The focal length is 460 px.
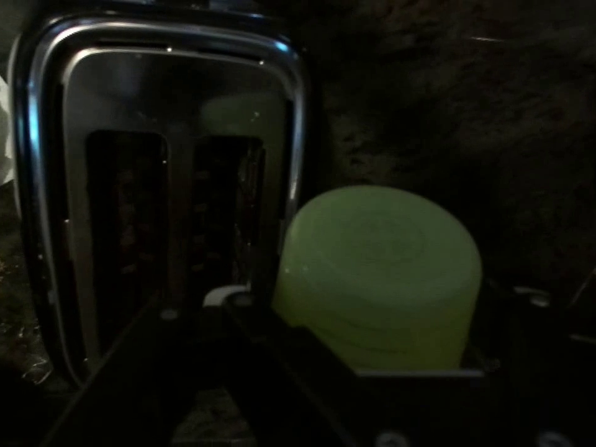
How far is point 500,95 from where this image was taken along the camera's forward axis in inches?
18.94

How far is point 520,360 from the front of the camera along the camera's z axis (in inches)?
3.73

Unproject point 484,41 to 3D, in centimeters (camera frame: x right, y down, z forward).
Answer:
(17.8, -17.5, 44.8)

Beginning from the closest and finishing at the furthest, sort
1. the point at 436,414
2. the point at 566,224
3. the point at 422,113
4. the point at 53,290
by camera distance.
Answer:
1. the point at 436,414
2. the point at 53,290
3. the point at 422,113
4. the point at 566,224

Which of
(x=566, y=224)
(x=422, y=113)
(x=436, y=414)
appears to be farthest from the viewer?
(x=566, y=224)

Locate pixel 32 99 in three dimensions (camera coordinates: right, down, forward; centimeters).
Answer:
(-11.3, -5.3, 18.8)

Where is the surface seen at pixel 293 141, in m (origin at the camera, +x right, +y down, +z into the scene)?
(-0.003, -0.042, 0.233)

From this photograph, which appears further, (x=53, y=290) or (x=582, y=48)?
(x=582, y=48)

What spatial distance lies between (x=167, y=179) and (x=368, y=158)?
27.7 cm

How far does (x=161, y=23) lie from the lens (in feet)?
0.640

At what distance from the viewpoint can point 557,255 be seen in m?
0.617

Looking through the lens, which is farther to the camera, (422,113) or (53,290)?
(422,113)

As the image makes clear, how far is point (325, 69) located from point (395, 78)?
0.072m

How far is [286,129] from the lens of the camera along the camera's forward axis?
229mm

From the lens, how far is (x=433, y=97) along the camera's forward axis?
1.496 feet

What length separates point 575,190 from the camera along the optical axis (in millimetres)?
573

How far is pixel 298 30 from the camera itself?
38.6cm

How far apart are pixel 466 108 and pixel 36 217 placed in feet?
1.354

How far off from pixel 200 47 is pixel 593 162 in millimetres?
532

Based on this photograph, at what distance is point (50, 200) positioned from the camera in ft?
0.683

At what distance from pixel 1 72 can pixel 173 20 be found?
0.220 metres

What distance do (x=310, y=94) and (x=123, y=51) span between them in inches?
3.47

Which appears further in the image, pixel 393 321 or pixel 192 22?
pixel 192 22
